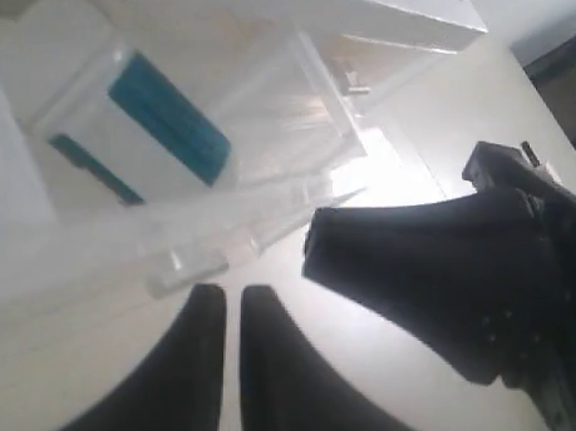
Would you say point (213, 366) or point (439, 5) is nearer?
point (213, 366)

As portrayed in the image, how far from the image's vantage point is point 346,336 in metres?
0.534

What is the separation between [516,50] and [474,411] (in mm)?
1676

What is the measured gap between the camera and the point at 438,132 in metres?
1.016

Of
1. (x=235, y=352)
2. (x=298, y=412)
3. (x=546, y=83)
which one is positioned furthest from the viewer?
(x=546, y=83)

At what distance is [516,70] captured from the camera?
1859 millimetres

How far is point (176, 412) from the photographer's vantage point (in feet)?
0.233

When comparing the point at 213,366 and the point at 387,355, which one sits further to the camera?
the point at 387,355

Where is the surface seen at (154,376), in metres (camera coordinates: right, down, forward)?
(-0.018, 0.021, 0.082)

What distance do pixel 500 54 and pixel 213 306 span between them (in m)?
1.863

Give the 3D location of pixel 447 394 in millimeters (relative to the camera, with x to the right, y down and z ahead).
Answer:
(152, 171, 614)

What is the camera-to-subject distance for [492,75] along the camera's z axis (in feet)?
5.136

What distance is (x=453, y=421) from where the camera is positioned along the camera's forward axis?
59.7 centimetres

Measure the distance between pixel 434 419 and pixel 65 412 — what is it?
1.199 ft

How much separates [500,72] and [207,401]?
5.684ft

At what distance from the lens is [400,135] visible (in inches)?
34.48

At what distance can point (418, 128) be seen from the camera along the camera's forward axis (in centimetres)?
95.3

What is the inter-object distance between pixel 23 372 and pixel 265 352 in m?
0.262

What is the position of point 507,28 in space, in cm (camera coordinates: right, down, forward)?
(60.6, -52.1, 175.0)

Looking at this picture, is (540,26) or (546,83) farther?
(546,83)

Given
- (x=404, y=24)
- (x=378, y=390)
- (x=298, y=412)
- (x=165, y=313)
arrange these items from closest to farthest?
(x=298, y=412)
(x=404, y=24)
(x=165, y=313)
(x=378, y=390)

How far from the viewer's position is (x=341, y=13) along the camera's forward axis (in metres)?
0.219

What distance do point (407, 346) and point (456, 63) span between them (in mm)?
902
